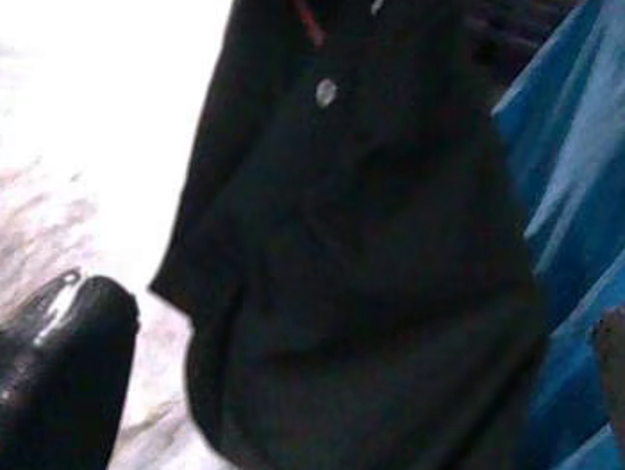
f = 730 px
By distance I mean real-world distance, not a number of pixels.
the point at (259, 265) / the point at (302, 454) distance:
4 inches.
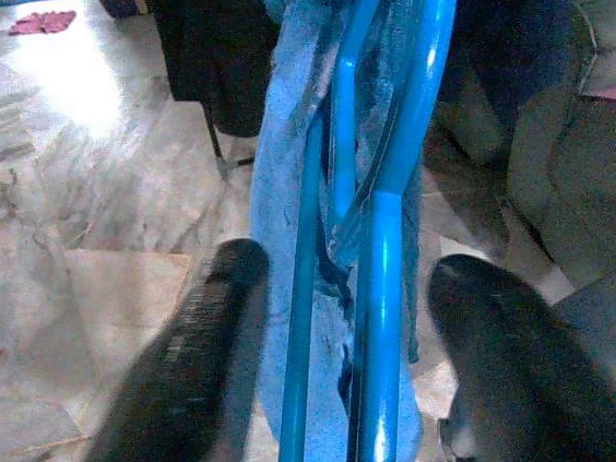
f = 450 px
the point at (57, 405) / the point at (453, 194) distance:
39 inches.
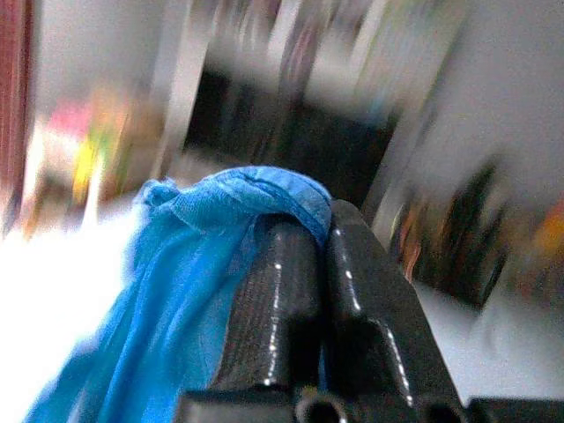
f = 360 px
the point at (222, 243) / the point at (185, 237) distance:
1 inch.
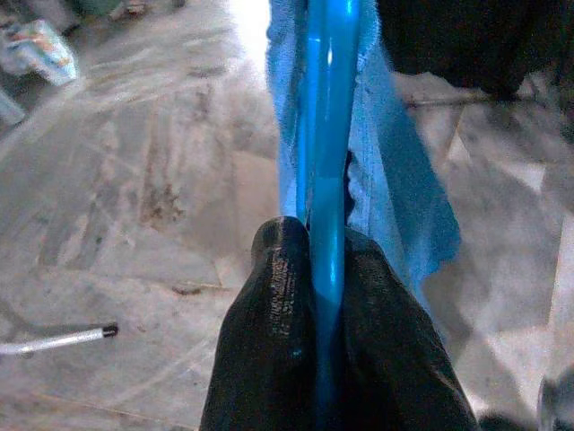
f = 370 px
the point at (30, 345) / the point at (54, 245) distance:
14 inches.
